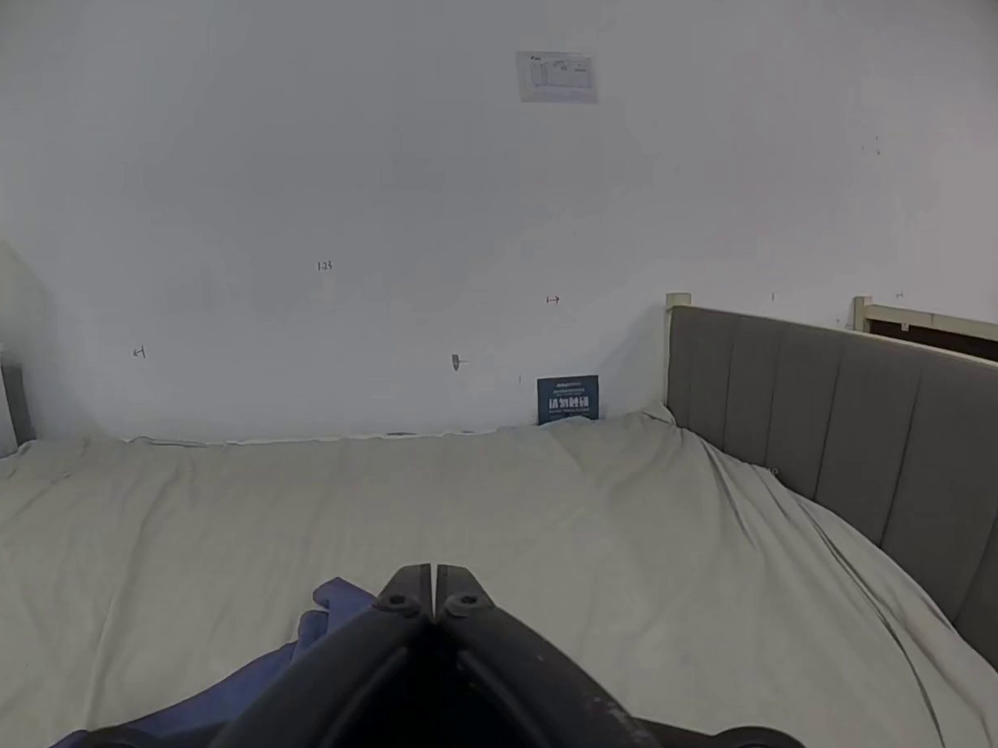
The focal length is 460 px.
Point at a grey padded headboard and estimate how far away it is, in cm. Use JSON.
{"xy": [827, 413], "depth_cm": 53.1}
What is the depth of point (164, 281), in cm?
120.1
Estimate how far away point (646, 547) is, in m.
0.58
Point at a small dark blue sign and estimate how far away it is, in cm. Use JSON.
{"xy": [565, 395], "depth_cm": 125.2}
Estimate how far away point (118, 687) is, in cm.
34.3
